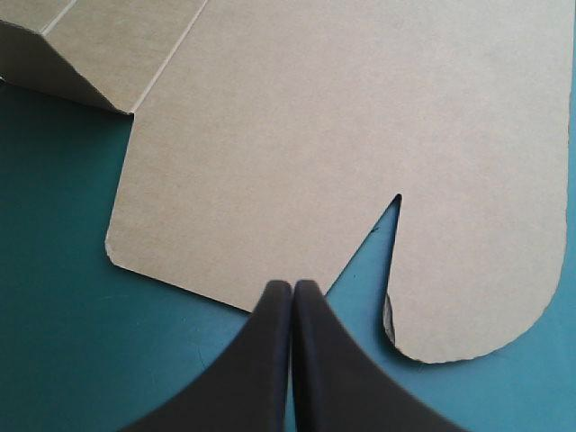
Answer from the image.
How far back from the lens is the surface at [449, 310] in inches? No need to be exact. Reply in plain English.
I'd say 9 inches.
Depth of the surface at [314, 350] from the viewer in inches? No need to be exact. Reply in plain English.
Estimated at 3 inches.
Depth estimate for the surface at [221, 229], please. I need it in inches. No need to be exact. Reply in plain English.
The depth is 10 inches.
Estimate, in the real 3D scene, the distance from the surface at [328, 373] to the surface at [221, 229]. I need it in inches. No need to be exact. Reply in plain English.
7 inches
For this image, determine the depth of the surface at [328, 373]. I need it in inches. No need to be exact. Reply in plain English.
Around 3 inches.
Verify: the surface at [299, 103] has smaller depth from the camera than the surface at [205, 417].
No
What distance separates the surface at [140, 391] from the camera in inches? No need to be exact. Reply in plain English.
Approximately 9 inches.
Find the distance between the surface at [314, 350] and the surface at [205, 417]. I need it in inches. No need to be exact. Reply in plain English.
1 inch
